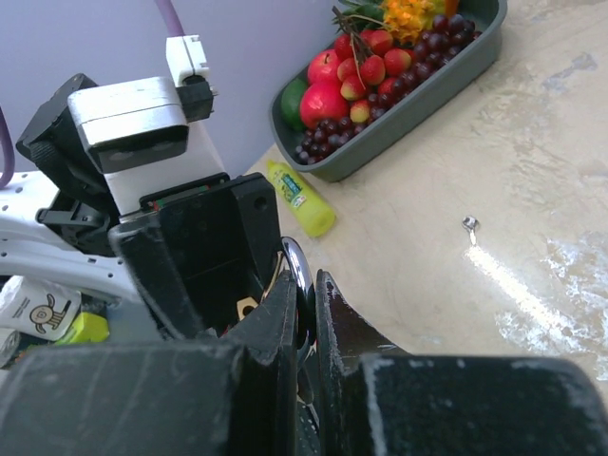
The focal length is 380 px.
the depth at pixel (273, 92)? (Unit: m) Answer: 0.686 m
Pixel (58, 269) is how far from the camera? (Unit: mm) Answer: 414 mm
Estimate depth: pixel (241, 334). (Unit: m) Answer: 0.083 m
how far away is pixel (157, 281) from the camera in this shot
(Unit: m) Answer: 0.185 m
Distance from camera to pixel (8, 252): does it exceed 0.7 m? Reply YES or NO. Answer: NO
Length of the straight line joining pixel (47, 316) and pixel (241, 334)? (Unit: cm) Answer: 79.7 cm
